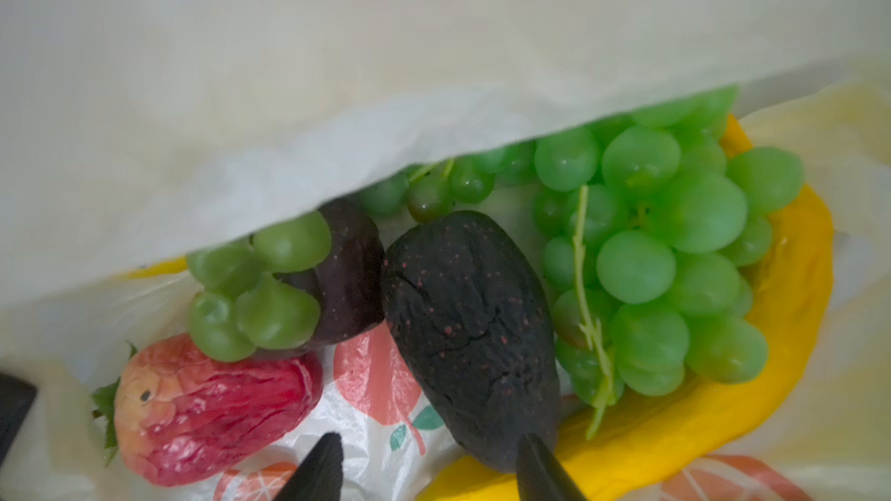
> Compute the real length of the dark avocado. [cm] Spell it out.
eight centimetres
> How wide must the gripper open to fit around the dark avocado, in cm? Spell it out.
five centimetres
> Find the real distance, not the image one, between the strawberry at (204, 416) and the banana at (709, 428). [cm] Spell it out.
seventeen centimetres
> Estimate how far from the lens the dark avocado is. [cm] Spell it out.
ten centimetres
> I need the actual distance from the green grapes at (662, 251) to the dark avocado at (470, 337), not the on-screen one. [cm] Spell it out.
six centimetres
